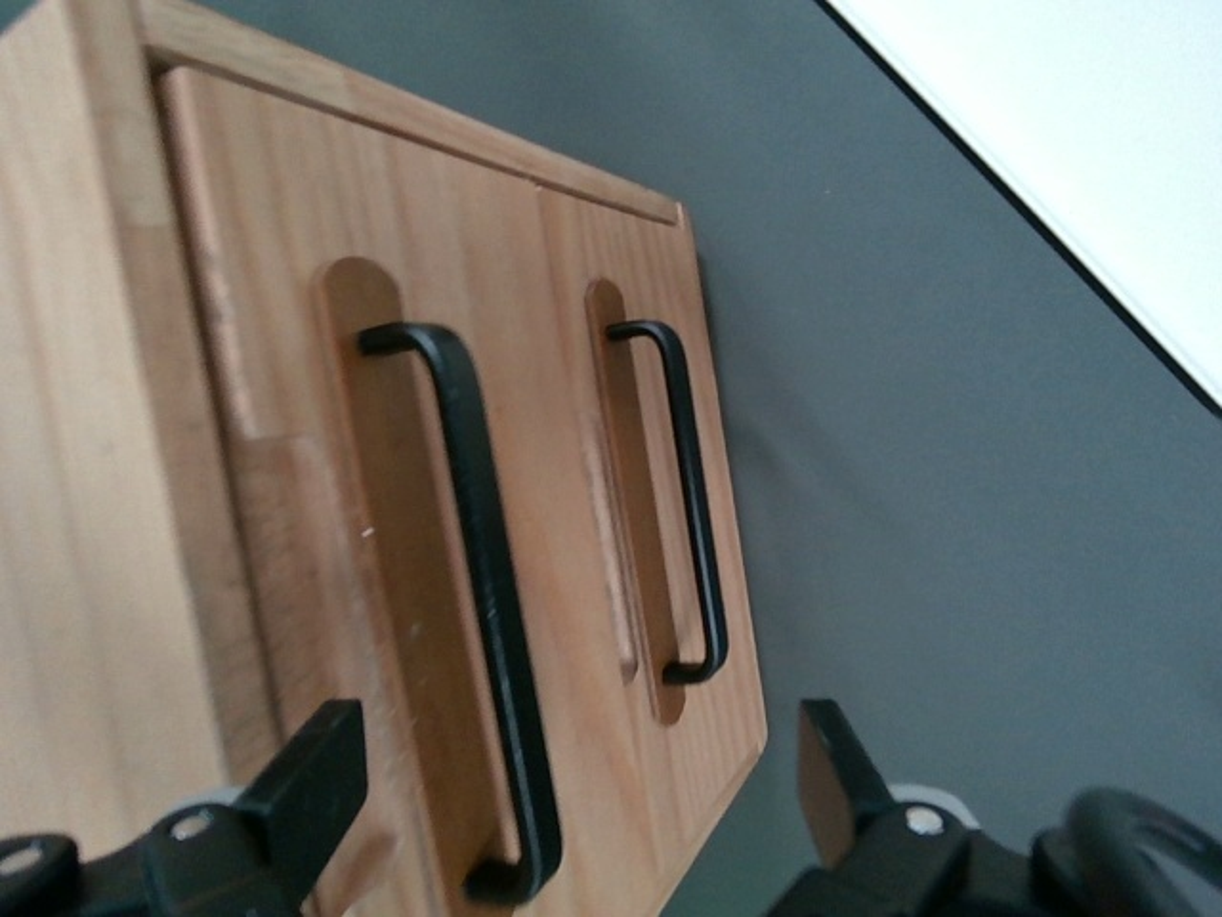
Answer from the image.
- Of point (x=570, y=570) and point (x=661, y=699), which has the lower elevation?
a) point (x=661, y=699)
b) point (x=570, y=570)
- a
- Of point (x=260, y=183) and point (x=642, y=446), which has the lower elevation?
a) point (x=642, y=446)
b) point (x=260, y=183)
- a
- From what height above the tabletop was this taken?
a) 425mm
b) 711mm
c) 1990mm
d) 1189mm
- a
